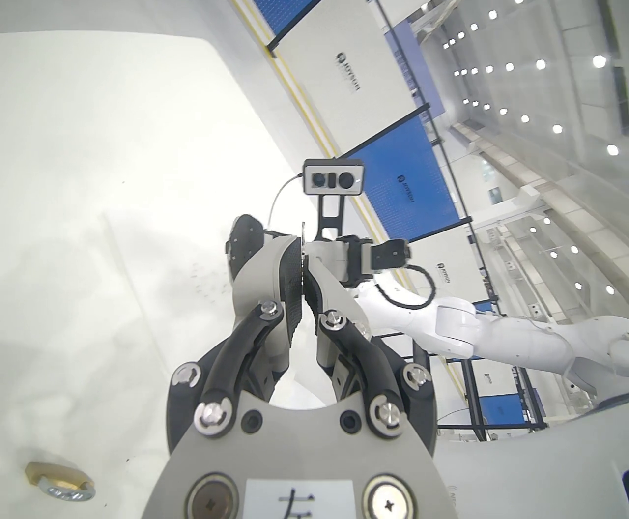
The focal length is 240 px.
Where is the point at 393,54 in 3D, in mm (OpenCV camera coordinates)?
(826, -1935, 2112)

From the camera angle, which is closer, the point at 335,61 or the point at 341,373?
the point at 341,373

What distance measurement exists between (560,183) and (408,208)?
3.948 meters

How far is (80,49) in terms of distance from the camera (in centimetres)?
26.0

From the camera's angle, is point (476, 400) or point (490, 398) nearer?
point (476, 400)

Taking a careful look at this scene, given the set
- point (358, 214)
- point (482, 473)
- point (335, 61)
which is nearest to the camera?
point (482, 473)

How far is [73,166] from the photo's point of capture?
0.233m

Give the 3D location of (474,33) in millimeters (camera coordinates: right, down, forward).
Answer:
(3647, -4900, 4569)

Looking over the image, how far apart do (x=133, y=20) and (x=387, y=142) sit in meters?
2.350

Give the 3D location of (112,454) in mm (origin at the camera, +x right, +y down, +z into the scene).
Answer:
(-176, 178, 196)

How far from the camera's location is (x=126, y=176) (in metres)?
0.275

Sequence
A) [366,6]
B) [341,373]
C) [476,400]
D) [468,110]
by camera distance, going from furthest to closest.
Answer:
[468,110]
[366,6]
[476,400]
[341,373]

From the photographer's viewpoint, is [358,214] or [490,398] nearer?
[358,214]

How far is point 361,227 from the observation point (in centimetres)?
317.3

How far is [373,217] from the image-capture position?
3.206 metres

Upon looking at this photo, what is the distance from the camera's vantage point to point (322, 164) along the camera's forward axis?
25.3 centimetres

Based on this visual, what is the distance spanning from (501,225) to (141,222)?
591.5cm

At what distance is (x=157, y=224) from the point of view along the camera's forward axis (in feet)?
0.959

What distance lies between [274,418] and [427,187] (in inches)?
124.33

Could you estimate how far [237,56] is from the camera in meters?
1.866

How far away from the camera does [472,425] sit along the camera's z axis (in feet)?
4.556

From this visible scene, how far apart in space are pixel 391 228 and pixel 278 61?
2.392 m

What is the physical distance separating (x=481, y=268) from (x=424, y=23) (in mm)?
5235
